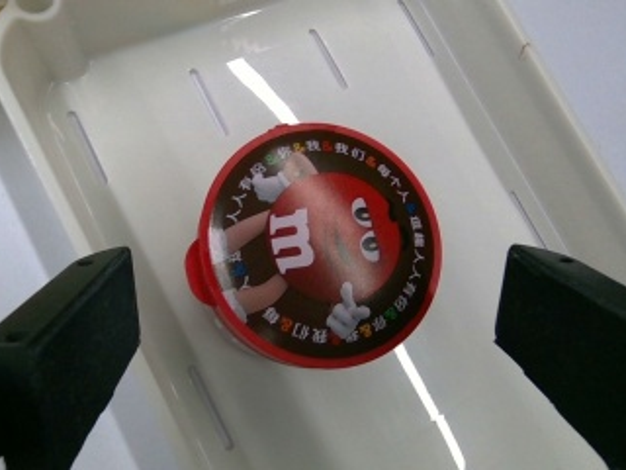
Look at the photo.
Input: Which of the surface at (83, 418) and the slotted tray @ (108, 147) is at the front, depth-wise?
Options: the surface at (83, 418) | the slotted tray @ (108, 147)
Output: the surface at (83, 418)
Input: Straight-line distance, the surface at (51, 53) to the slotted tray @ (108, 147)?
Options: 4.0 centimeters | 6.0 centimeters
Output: 4.0 centimeters
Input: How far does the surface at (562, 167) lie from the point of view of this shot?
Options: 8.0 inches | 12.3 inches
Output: 8.0 inches
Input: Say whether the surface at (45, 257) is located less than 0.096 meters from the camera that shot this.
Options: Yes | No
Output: No
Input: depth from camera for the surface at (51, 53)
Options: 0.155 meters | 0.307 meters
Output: 0.155 meters
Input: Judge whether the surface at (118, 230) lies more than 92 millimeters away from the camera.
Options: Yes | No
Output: Yes
